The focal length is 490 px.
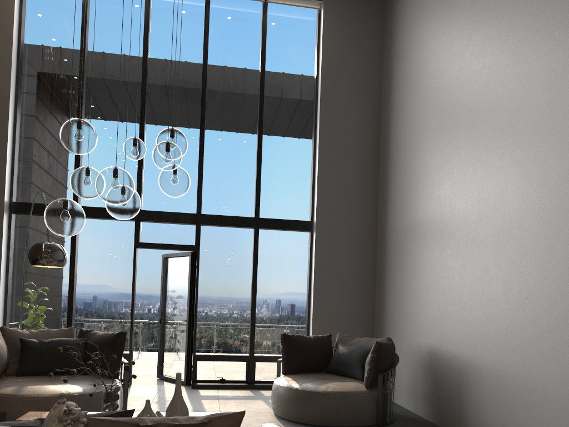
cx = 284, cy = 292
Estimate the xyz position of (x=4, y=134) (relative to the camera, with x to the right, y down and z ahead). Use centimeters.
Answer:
(-377, -213, 655)

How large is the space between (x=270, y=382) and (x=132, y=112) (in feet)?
14.6

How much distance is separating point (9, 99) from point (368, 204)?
17.1 ft

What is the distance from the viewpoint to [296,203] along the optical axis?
7443 mm

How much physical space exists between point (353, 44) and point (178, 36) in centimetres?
262

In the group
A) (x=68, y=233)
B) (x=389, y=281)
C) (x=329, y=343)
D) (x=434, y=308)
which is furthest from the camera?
(x=389, y=281)

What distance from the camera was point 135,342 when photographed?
11.5 metres

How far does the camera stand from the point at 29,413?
360cm

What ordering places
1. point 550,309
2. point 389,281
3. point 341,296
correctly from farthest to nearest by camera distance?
point 341,296
point 389,281
point 550,309

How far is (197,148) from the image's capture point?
284 inches

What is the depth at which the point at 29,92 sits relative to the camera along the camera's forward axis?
6864mm

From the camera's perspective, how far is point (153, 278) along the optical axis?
24.1 meters

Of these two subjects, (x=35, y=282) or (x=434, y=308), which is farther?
(x=35, y=282)

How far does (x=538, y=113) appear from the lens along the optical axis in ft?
12.5

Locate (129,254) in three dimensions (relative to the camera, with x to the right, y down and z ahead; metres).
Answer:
(-2.25, -0.55, 7.04)

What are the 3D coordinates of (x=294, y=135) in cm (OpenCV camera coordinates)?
(15, -241, 746)

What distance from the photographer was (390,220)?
22.4 feet

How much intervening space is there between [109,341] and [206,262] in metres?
2.37

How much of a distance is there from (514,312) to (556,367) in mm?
634

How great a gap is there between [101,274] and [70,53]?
3187mm

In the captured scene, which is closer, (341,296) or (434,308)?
(434,308)

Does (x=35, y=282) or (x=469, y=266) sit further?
(x=35, y=282)

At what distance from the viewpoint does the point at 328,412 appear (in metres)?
4.92
